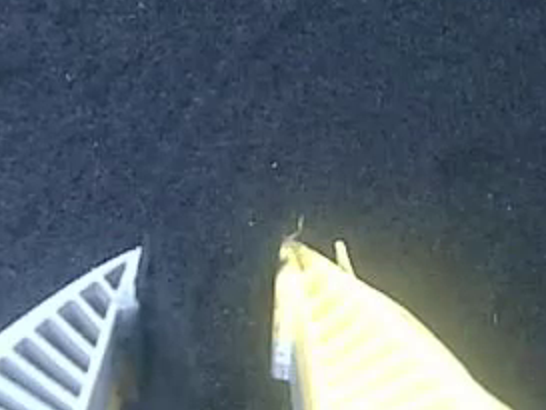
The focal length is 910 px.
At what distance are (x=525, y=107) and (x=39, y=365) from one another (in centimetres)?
13.6

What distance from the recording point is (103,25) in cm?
19.0

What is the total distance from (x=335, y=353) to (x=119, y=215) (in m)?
0.08

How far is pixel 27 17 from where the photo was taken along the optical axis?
18.7 cm

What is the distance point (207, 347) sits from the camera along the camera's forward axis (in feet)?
0.57

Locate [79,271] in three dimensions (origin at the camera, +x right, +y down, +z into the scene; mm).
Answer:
(-37, 13, 174)

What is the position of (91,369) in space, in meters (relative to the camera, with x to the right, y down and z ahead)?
(-0.021, 0.019, 0.105)

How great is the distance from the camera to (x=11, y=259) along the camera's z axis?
0.565 ft

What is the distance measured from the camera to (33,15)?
0.19 meters

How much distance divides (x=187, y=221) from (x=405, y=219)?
45mm

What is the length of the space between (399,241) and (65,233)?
0.221 feet

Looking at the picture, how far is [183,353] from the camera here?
0.569 feet

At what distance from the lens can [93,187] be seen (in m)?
0.18

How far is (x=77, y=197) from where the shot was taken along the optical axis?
178 millimetres

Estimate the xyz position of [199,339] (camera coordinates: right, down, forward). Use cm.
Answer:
(-1.4, 2.5, 17.5)

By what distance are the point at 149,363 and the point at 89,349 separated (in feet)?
0.21

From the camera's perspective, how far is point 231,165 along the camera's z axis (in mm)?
186
